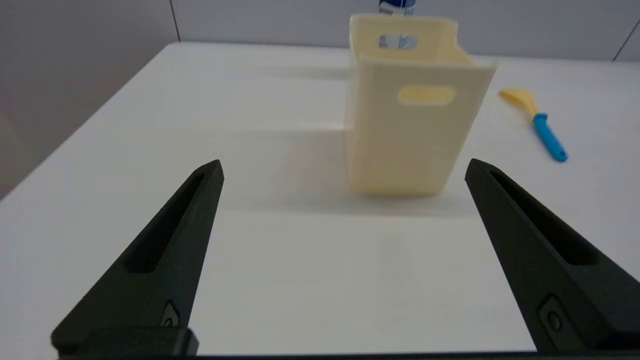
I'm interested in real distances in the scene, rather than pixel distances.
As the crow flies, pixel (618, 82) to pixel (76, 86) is 0.964 m.
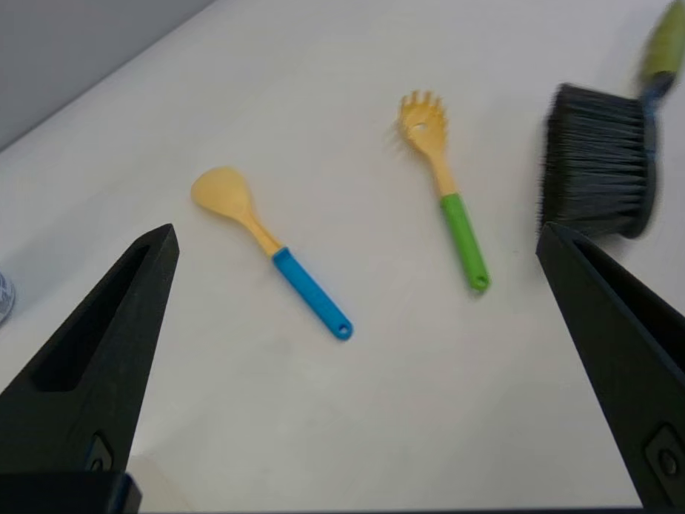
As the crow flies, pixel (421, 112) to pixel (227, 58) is 0.195 m.
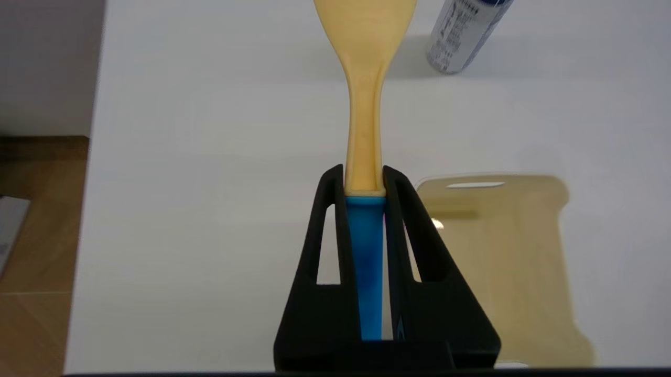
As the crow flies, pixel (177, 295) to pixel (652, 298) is 0.445 m.
